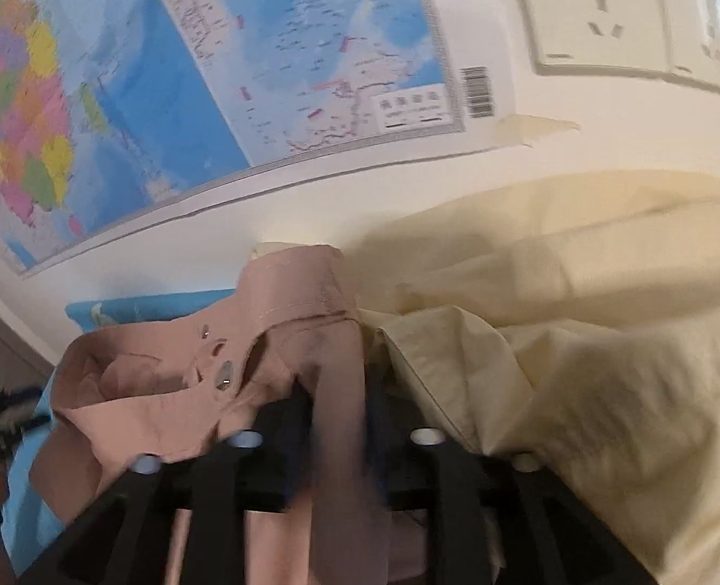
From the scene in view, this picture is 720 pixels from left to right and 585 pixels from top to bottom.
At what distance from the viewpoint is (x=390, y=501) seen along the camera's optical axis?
0.063 meters

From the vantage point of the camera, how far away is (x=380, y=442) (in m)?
0.078

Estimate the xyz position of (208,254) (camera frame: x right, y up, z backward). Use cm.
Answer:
(-12.9, 3.3, -26.6)

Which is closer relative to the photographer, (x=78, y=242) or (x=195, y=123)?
(x=195, y=123)

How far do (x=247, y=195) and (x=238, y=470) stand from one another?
19.1cm

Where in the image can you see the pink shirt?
(144, 376)

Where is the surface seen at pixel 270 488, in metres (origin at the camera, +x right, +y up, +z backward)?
(-0.019, -0.043, -0.062)

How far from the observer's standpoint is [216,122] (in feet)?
0.572

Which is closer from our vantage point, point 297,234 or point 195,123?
point 195,123

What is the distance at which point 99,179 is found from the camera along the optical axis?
0.725 ft

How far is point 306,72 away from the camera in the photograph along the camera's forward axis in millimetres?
146

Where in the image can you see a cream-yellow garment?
(576, 349)

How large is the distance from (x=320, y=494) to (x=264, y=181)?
0.185m

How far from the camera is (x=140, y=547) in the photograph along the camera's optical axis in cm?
3.8

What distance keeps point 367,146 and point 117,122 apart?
0.617 ft

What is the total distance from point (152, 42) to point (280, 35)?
8.7cm

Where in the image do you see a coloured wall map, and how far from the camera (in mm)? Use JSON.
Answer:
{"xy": [170, 79], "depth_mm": 152}

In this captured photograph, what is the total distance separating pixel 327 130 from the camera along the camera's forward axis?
0.170 meters

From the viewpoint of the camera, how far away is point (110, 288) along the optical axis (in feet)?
1.176
